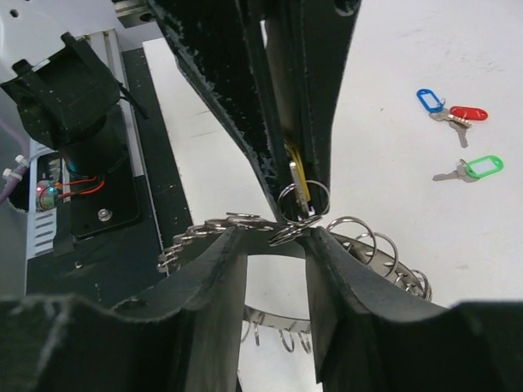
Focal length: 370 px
If you tore the picture into two strips with a vertical tear separating the black strip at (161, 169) from the green-tagged key at (485, 166), which strip would the black strip be on, the right or left strip?
Answer:
Left.
To get rid of the black strip with a single half-width crop, which side should I cut away, left or right?
Answer:
Left.
